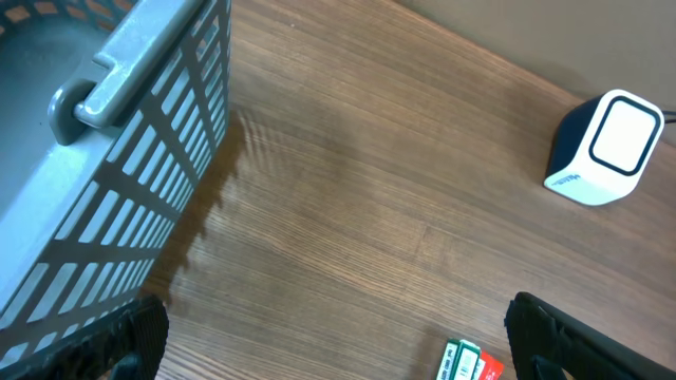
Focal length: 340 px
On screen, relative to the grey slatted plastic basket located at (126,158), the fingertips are lower.
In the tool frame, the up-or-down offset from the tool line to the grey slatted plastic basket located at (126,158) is 1.6 centimeters up.
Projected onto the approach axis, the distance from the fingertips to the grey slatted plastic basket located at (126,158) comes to 7.7 centimeters.
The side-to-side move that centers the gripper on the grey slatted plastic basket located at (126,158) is 9.7 centimeters to the left.
